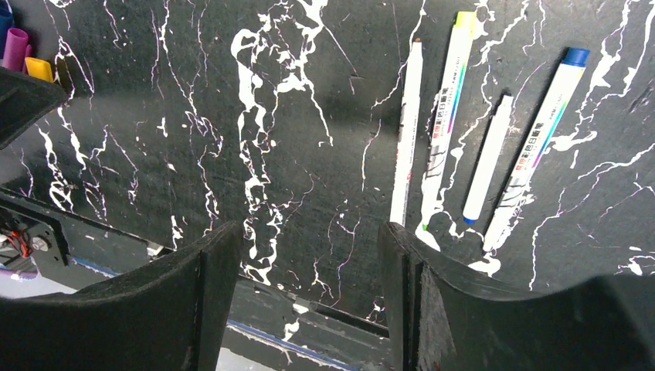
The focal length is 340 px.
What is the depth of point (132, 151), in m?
0.278
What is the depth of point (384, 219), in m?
0.244
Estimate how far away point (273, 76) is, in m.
0.214
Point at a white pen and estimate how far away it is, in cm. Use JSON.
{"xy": [499, 127], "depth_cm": 18.9}
